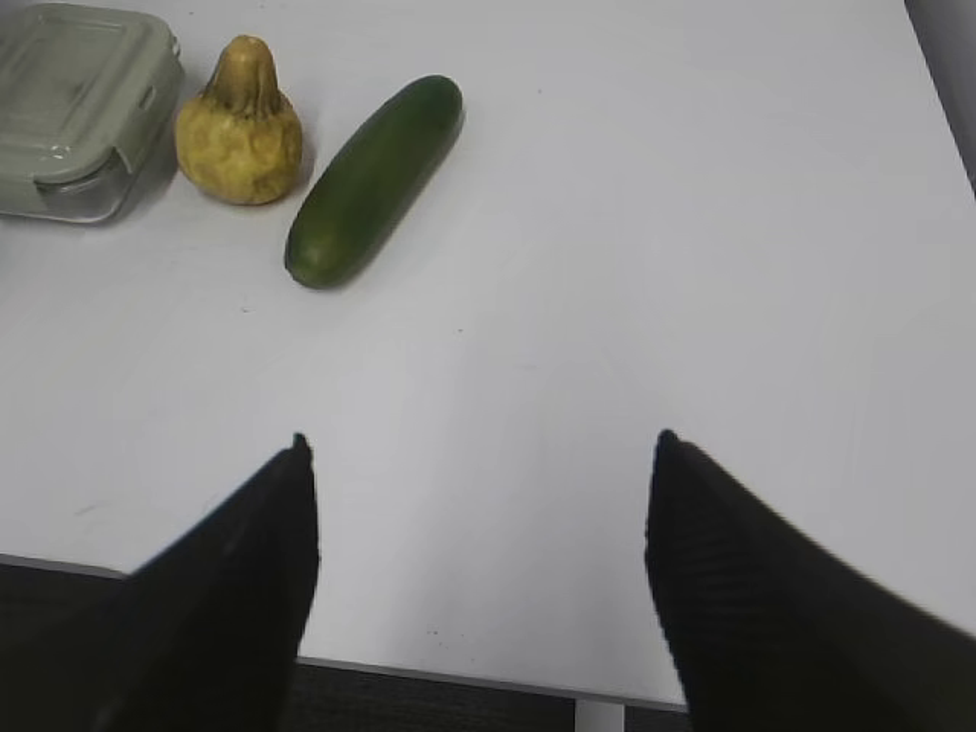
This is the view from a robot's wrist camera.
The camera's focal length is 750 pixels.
Would the gripper still be short of the lunch box @ column 77, row 109 after advancing 21 centimeters in the direction it points? (yes/no) Yes
left or right for the lunch box @ column 77, row 109 left
